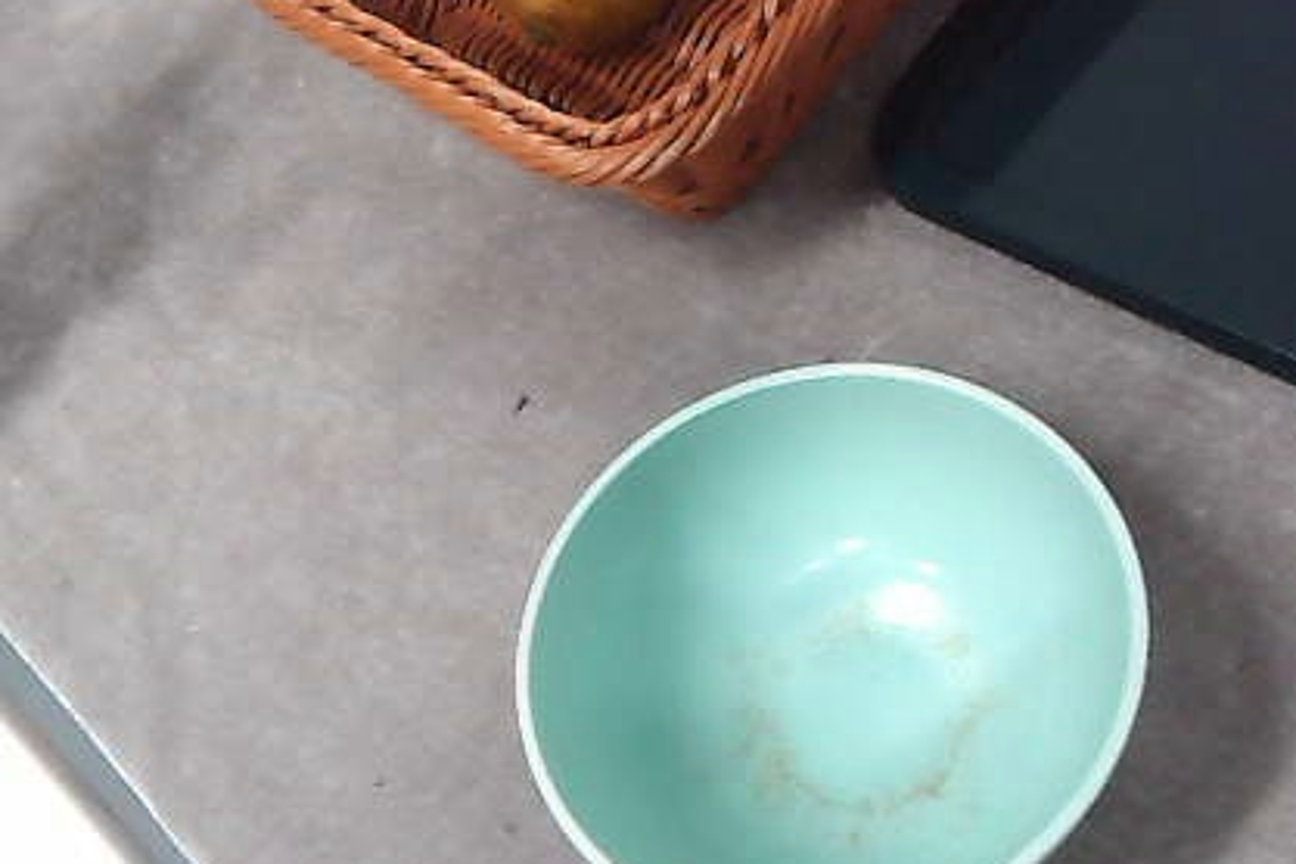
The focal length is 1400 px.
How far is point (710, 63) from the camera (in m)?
0.325
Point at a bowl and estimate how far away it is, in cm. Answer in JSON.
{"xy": [834, 651], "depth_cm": 32.1}
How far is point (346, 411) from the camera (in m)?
0.412
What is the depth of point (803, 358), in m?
0.356
